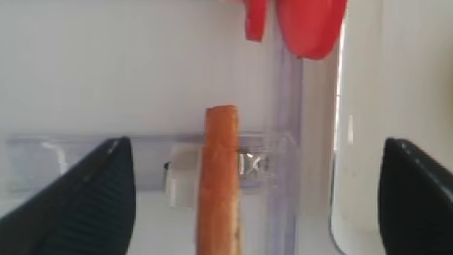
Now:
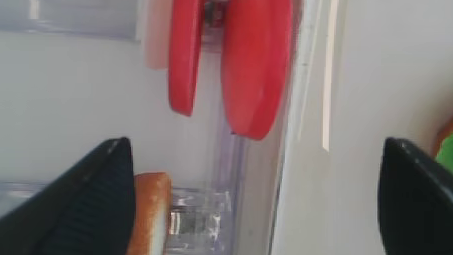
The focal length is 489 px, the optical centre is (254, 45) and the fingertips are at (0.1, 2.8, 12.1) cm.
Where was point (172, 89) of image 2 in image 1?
[247, 19]
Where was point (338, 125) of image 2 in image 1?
[385, 58]
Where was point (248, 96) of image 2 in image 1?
[313, 18]
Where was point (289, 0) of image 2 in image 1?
out of view
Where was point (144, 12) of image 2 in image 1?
out of view
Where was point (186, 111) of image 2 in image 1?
[258, 37]
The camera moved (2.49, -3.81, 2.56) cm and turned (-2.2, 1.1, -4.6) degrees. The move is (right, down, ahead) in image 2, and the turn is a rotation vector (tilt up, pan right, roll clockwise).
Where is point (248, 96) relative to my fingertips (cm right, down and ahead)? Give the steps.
Same point in image 1: (313, 18)
Lens distortion: small
Without the rotation = (313, 18) rotated by (2.2, -1.1, 4.6) degrees = (306, 4)
Disparity in y = 4 - 96 = -92 px
Pixels from centre = 4 - 45 = -41 px
Depth = (focal length × move down - pixels from centre × move ahead) / disparity = (489 × (-3.81) - (-41) × 2.56) / (-92) = (-1863.09 - (-104.96)) / (-92) = -1758.13 / (-92) = 19.1 cm
Right of the camera = (x - centre x) × depth / focal length = (248 - 254) × 19.1 / 489 = -0.2 cm
Down from the camera = (y - centre y) × depth / focal length = (96 - 45) × 19.1 / 489 = 2.0 cm
Offset = (right, down, depth) - fingertips = (-0.2, 2.0, 19.1) - (0.1, 2.8, 12.1) = (-0.3, -0.8, 7.0) cm
Would closing now pinch that exact spot? no
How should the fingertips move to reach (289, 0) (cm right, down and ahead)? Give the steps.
Same point in image 1: out of view, so can't triangulate
Depth ≈ 17.1 cm
Right of the camera = (x - centre x) × depth / focal length = (289 - 254) × 17.1 / 489 = 1.2 cm
Down from the camera = (y - centre y) × depth / focal length = (0 - 45) × 17.1 / 489 = -1.6 cm
Offset = (right, down, depth) - fingertips = (1.2, -1.6, 17.1) - (0.1, 2.8, 12.1) = (1.1, -4.4, 5.0) cm
Would closing now pinch that exact spot? no
